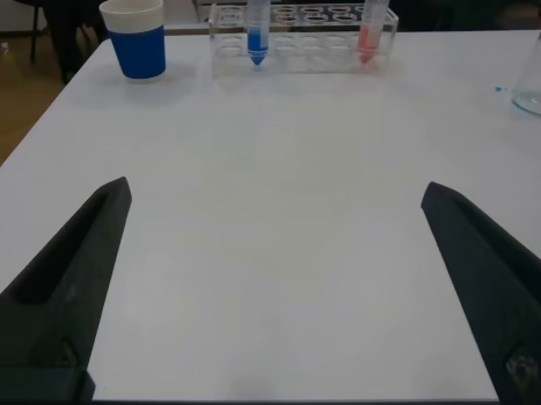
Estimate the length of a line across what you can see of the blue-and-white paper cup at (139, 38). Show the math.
True size ~ 6.2 cm
Edges: (113, 40), (164, 38)
Size in pixels = sqrt((164 - 113)**2 + (40 - 38)**2) = 51 px
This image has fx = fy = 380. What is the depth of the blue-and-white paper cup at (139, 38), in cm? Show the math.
Distance = focal length * true size / size in pixels = 380 * 6.2 / 51 = 46.2 cm
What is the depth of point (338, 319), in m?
0.243
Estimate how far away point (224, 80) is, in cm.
50.2
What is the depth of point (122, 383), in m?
0.216
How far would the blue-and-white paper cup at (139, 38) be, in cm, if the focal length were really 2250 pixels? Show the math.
Distance = focal length * true size / size in pixels = 2250 * 6.2 / 51 = 273.5 cm
